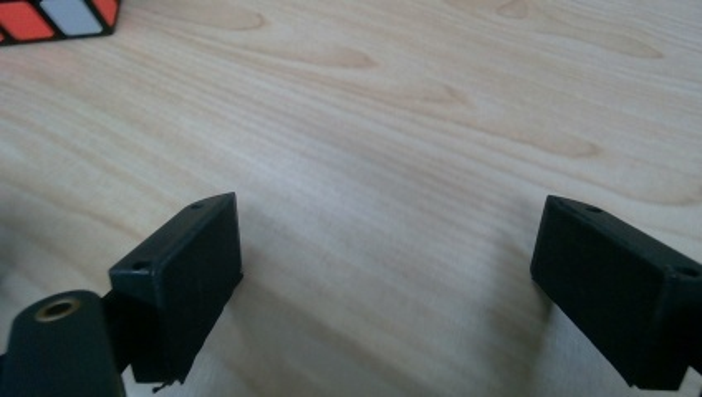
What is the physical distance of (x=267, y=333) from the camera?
3.64 inches

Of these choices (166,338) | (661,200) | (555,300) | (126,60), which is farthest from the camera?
(126,60)

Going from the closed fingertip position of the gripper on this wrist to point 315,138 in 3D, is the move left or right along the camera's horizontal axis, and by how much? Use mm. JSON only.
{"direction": "left", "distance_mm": 20}

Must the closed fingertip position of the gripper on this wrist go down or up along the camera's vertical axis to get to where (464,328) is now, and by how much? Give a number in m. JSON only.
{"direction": "down", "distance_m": 0.025}

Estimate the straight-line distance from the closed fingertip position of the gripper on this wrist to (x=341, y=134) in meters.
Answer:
0.034

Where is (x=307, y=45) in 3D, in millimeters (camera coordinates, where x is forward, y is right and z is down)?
(142, -17, -61)

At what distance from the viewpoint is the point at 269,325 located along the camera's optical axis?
3.68 inches

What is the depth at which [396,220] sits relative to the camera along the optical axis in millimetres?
107

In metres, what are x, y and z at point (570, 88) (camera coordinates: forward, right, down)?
(0.130, 0.081, -0.041)

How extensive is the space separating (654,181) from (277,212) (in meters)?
0.118

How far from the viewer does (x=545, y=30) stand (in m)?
0.145

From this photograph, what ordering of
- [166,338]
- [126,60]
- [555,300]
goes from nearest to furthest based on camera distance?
[166,338] < [555,300] < [126,60]

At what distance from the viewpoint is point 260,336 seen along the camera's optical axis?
0.302 feet

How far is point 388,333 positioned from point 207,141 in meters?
0.084

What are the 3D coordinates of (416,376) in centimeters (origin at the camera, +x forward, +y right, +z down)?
(8.8, 1.6, 4.3)

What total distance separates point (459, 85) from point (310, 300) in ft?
0.303

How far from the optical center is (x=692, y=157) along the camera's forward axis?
116mm

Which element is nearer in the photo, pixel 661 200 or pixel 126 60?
pixel 661 200

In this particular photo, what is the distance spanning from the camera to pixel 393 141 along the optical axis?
12.0 centimetres

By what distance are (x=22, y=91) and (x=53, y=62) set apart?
16mm

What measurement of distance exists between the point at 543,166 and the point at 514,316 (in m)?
0.051

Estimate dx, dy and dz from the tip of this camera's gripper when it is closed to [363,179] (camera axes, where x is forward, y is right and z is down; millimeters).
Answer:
(1, -5, -15)

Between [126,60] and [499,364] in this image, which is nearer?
[499,364]

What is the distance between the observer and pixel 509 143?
0.119 meters

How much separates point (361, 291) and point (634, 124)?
0.110 metres

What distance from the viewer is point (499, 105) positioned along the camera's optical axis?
0.127 metres
